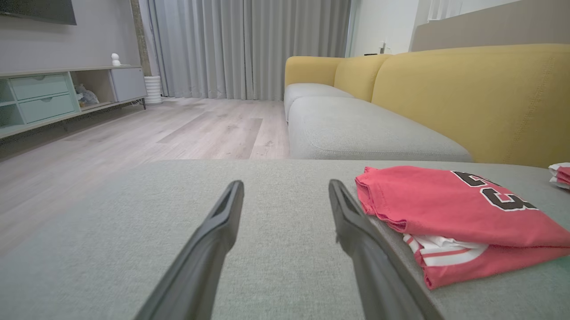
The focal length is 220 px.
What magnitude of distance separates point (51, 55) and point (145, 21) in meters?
1.712

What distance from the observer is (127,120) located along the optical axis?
212.9 cm

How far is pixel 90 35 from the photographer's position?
6.873 ft

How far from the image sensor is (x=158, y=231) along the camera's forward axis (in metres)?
0.254

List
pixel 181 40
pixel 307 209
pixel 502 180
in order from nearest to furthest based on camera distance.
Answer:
pixel 307 209, pixel 502 180, pixel 181 40

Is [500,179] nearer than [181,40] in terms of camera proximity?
Yes

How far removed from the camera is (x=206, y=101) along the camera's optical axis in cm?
328.1

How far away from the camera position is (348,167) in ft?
1.428

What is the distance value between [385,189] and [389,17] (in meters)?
2.346

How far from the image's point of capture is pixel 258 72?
340.6 centimetres

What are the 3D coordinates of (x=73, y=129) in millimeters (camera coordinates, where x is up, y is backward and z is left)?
(346, -1808, 1833)

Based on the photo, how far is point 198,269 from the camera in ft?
0.202

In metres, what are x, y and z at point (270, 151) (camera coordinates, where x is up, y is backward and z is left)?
(0.123, -1.512, 0.101)

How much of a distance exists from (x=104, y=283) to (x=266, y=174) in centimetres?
25.7

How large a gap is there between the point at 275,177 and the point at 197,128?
70.34 inches

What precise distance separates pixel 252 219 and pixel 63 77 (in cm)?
219.2

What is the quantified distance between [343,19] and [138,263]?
382.5 cm

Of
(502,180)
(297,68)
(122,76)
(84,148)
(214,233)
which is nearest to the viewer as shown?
(214,233)

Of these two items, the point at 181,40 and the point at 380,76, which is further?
the point at 181,40

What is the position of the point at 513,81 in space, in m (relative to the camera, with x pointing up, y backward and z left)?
(0.261, -0.602, -0.673)

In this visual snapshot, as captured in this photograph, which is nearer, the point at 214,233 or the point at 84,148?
the point at 214,233

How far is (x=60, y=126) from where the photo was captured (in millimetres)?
1849

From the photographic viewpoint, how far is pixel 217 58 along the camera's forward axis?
130.54 inches
